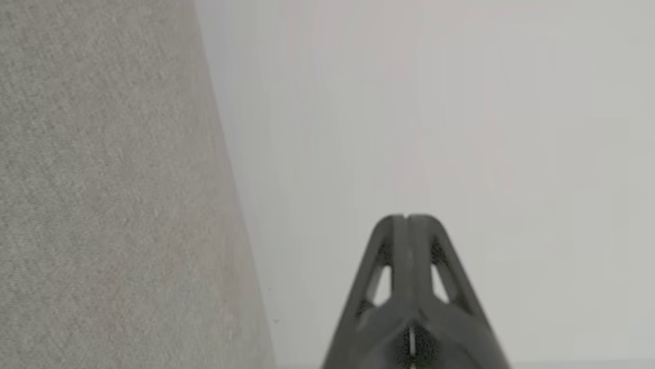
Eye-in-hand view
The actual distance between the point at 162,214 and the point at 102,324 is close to seven centimetres.
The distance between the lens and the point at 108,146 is twenty-six centimetres.
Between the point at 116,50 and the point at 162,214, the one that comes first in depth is the point at 116,50.
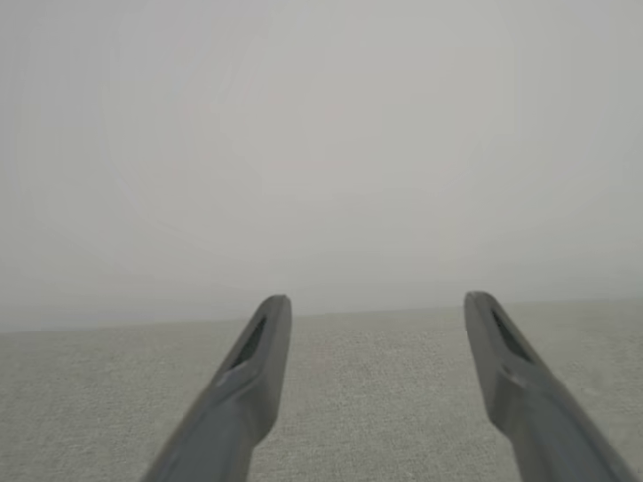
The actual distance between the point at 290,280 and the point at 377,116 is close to twenty-one centimetres.
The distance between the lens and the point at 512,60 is forty-five centimetres.
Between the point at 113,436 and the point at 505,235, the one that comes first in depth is the point at 113,436.
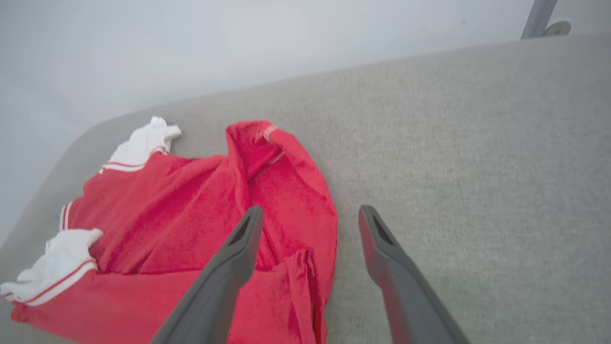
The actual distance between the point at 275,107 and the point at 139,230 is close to twenty-three centimetres.
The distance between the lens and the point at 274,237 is twenty-one centimetres.
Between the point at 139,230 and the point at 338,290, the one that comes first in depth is the point at 338,290.
